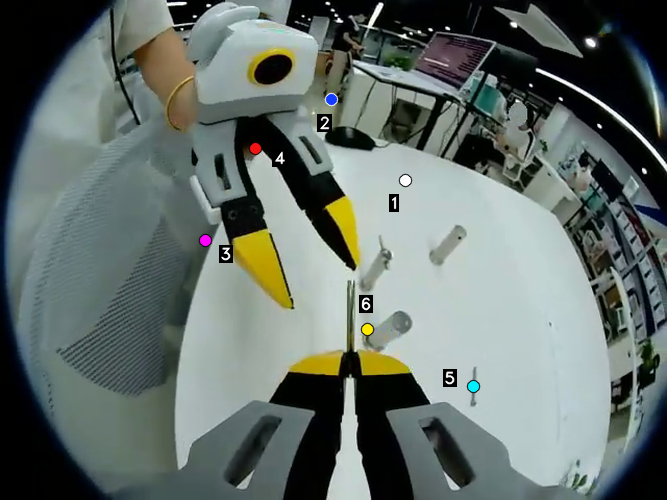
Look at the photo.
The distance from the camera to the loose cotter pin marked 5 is 0.199 metres.
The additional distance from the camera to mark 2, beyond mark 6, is 2.676 metres.
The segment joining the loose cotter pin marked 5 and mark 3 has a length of 0.381 metres.
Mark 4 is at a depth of 0.157 metres.
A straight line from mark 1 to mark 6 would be 0.306 metres long.
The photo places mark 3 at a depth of 0.243 metres.
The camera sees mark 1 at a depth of 0.406 metres.
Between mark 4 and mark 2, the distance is 3.638 metres.
